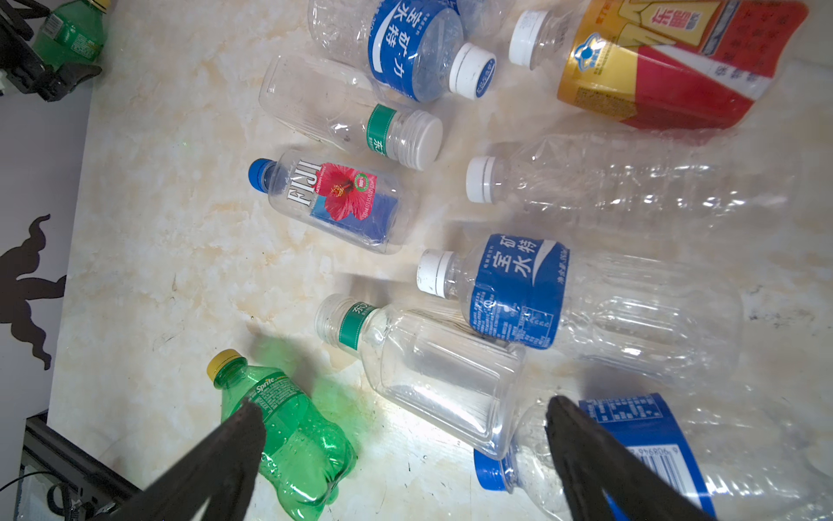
**Question:** Looking at this photo, what's the depth of the green Sprite bottle located at x=289, y=429, in mm? Just the number.
**Answer:** 234

**Question:** Looking at this photo, what's the depth of the Fiji bottle located at x=333, y=203, in mm? Just the number.
**Answer:** 231

**Question:** How long is the Fiji bottle located at x=333, y=203, measured along its longest visible side, in mm? Just the number.
**Answer:** 159

**Question:** Find the true width of the Fiji bottle located at x=333, y=203. In mm, please. Just the number.
**Answer:** 51

**Question:** Please give distance of the Fiji bottle located at x=333, y=203 from the green Sprite bottle located at x=289, y=429. In mm, please. Just the number.
**Answer:** 173

